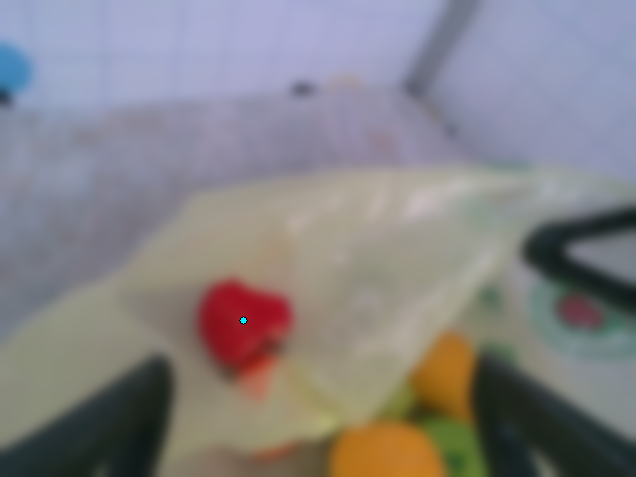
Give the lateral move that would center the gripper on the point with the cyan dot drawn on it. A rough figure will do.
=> 52 millimetres to the left.
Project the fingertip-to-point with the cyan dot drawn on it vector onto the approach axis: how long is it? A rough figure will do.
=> 141 millimetres.
